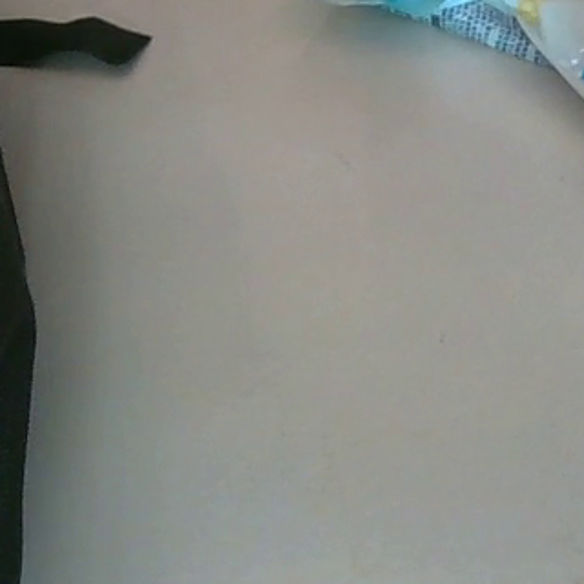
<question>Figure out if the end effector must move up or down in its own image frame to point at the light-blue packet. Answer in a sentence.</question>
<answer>I'd say up.</answer>
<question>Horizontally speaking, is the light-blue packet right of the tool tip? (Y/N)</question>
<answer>Y.</answer>
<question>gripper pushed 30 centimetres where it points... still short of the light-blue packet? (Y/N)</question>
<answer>N.</answer>
